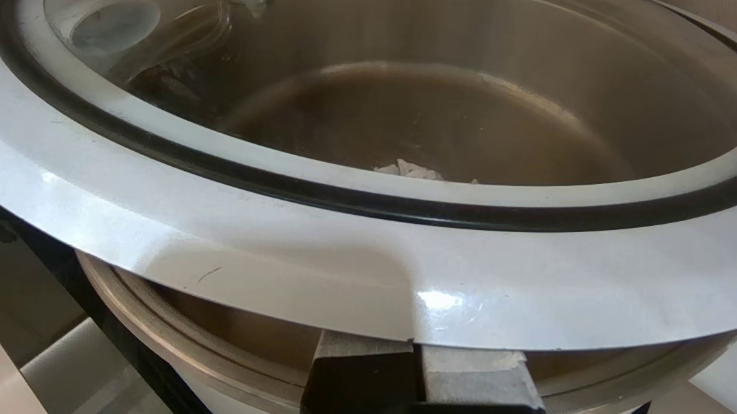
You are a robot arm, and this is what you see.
**Report the depth value at the surface at 230,296. I need it in mm. Use a full sentence.**
Relative to the camera, the surface at 230,296 sits at a depth of 73 mm.

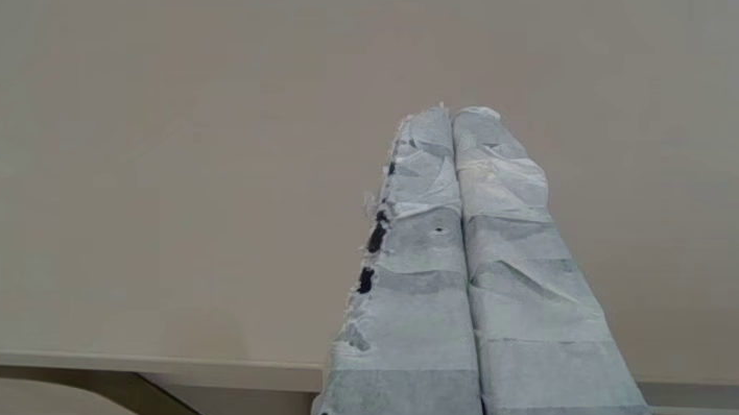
**Report the depth value at the surface at 263,404. I need it in mm. Use a full sentence.**
Relative to the camera, the surface at 263,404 sits at a depth of 245 mm.

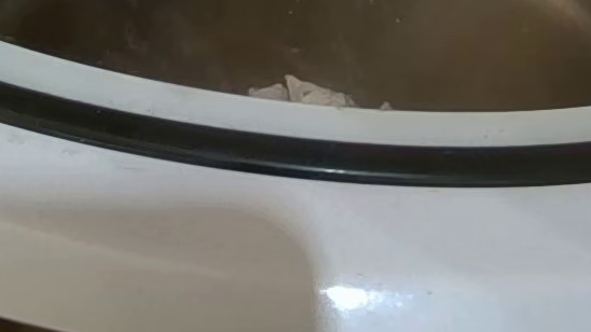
**Report the depth value at the surface at 442,302. I need it in mm. Use a full sentence.**
Relative to the camera, the surface at 442,302 sits at a depth of 78 mm.

